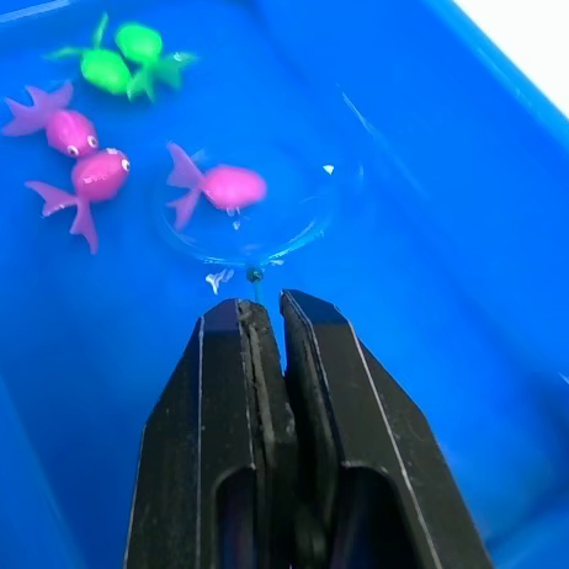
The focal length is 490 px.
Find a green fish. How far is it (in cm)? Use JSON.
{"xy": [141, 44], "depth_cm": 19.8}
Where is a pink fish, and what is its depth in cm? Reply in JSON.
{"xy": [72, 137], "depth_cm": 17.6}
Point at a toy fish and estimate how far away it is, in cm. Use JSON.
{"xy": [100, 174], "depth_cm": 17.1}
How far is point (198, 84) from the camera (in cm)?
20.3
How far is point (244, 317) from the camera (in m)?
0.082
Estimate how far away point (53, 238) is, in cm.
17.1
